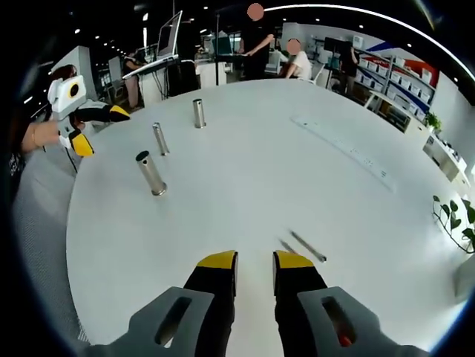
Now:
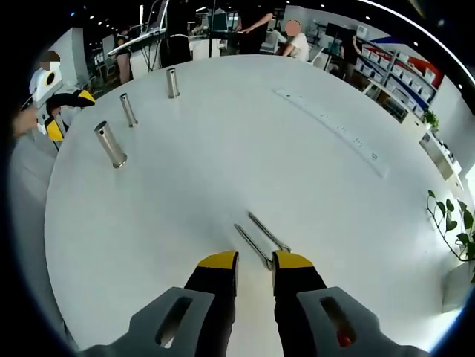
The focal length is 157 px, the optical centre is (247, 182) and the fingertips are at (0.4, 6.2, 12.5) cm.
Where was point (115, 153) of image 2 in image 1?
[156, 182]
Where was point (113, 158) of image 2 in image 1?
[152, 186]
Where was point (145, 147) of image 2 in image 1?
[185, 177]
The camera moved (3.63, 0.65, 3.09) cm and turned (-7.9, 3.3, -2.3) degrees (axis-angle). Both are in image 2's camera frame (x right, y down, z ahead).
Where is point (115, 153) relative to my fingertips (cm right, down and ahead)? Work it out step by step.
In image 1: (156, 182)
Lens distortion: too large to triangulate
Depth ≈ 14.5 cm
Right of the camera ≈ -16.8 cm
Down from the camera ≈ -3.6 cm
Offset = (right, down, depth) − fingertips = (-16.8, -3.6, 14.5) − (0.4, 6.2, 12.5) = (-17.2, -9.8, 2.0) cm
Between the fingers? no
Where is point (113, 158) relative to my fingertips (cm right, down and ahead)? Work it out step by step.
In image 1: (152, 186)
Lens distortion: too large to triangulate
Depth ≈ 14.7 cm
Right of the camera ≈ -17.5 cm
Down from the camera ≈ -3.0 cm
Offset = (right, down, depth) − fingertips = (-17.5, -3.0, 14.7) − (0.4, 6.2, 12.5) = (-17.9, -9.2, 2.2) cm
Between the fingers? no
